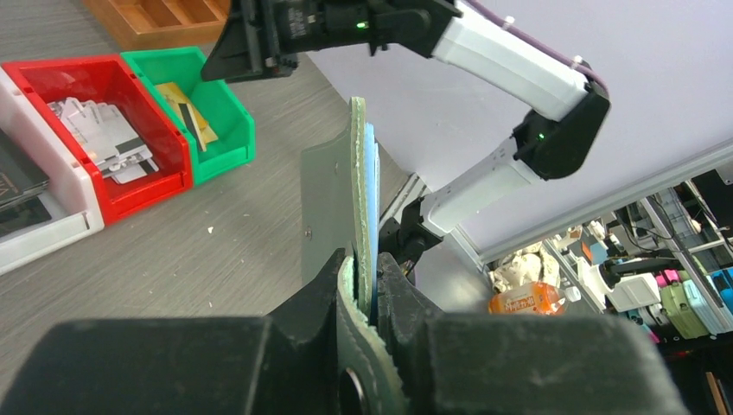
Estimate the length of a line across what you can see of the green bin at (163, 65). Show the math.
Physical size ≈ 18.4 cm
Edges: (165, 49), (233, 168)
Size in the image = √((233 - 165)² + (168 - 49)²) = 137 px
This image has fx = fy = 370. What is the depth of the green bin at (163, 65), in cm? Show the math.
Distance = focal length × physical size / size in the image = 370 × 18.4 / 137 = 49.7 cm
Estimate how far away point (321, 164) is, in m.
0.162
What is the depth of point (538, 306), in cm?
82.3
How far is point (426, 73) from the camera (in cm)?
83.4
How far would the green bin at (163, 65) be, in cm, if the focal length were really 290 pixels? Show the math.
Distance = focal length × physical size / size in the image = 290 × 18.4 / 137 = 38.9 cm
